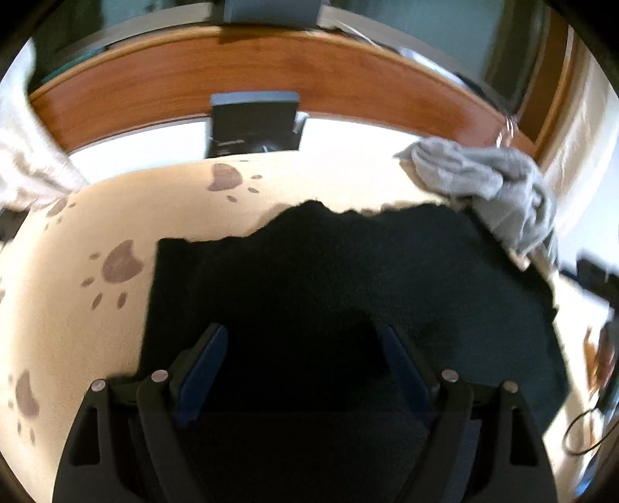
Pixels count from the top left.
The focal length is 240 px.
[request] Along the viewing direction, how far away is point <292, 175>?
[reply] 9.7 inches
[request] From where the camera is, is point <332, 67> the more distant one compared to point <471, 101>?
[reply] No
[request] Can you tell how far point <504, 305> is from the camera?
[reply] 6.3 inches
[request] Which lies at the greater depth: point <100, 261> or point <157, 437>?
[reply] Point <100, 261>
